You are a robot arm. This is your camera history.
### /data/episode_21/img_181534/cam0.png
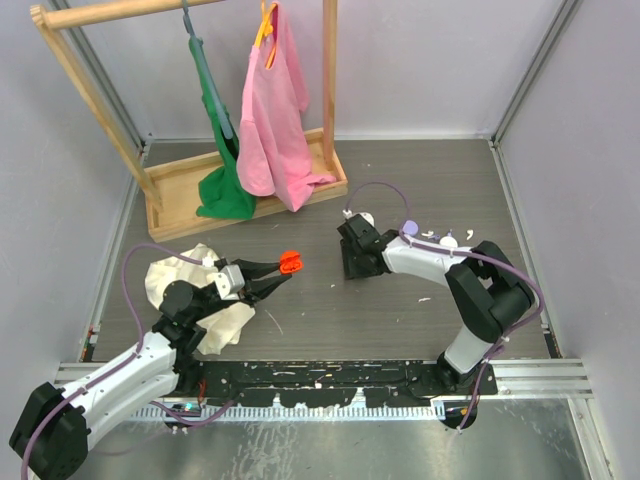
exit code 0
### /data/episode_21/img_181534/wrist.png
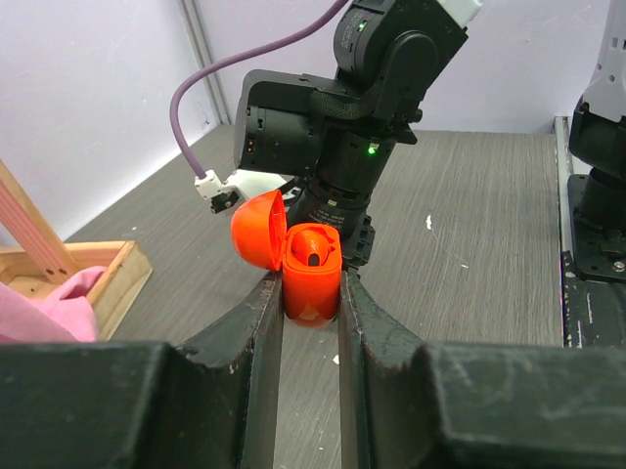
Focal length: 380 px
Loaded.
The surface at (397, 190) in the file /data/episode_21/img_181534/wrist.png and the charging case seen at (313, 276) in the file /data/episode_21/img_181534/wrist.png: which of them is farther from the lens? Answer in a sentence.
Comparing the surface at (397, 190) in the file /data/episode_21/img_181534/wrist.png with the charging case seen at (313, 276) in the file /data/episode_21/img_181534/wrist.png, the object at greater depth is the surface at (397, 190) in the file /data/episode_21/img_181534/wrist.png.

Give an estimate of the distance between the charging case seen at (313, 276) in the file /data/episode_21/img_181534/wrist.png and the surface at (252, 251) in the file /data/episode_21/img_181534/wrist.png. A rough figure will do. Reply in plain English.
Straight-line distance, the charging case seen at (313, 276) in the file /data/episode_21/img_181534/wrist.png to the surface at (252, 251) in the file /data/episode_21/img_181534/wrist.png: 2 cm.

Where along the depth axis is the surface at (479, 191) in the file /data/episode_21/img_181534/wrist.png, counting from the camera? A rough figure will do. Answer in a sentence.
The estimated depth of the surface at (479, 191) in the file /data/episode_21/img_181534/wrist.png from the camera is 54 cm.

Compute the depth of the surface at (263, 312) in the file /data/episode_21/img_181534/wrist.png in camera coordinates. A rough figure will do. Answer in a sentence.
The distance from the camera to the surface at (263, 312) in the file /data/episode_21/img_181534/wrist.png comes out to 10 cm.

